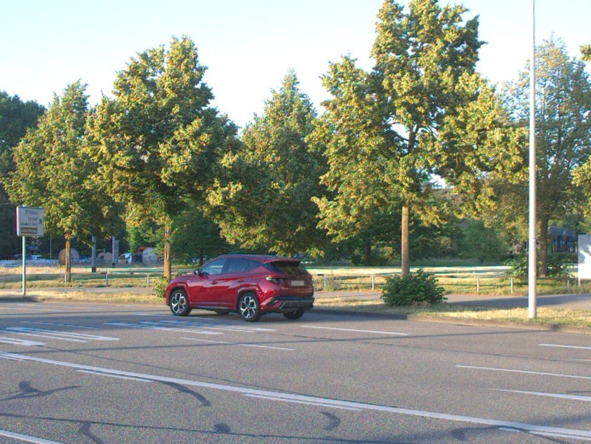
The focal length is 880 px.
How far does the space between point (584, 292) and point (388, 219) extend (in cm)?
3313

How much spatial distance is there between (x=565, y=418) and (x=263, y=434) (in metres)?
3.17

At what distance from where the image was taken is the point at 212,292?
23350 millimetres

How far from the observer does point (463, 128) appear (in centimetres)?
2562

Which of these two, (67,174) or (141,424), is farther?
(67,174)

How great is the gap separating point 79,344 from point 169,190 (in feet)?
59.5

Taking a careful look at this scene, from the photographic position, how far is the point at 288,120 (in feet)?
129

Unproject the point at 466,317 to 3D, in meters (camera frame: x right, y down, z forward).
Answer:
(4.39, 2.36, 23.02)

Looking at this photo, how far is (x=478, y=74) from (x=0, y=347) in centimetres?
1630

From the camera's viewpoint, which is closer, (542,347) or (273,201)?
(542,347)

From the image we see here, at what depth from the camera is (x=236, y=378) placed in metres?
11.3

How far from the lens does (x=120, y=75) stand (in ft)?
110

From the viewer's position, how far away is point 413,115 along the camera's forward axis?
2749cm

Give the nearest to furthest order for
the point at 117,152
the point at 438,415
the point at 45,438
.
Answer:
the point at 45,438 < the point at 438,415 < the point at 117,152

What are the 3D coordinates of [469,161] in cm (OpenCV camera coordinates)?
(492, -163, 2549)

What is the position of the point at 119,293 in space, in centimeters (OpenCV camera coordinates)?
(-758, 290, 3756)

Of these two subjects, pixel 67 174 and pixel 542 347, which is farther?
pixel 67 174

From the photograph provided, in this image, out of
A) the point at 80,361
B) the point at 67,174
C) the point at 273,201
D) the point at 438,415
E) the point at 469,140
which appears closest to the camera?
the point at 438,415

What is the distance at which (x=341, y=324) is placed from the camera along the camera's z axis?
70.1ft

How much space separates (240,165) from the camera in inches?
1280

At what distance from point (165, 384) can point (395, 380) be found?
299cm

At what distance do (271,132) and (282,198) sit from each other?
2.89 m

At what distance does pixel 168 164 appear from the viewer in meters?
31.4
